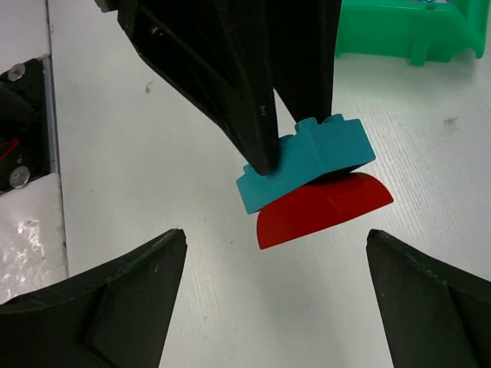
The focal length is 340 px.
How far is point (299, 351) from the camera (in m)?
0.30
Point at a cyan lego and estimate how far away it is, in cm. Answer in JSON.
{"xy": [332, 146], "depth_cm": 13.1}
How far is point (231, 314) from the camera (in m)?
0.33
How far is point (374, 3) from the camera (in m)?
0.30
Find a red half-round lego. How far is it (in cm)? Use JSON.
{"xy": [317, 207], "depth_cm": 13.2}
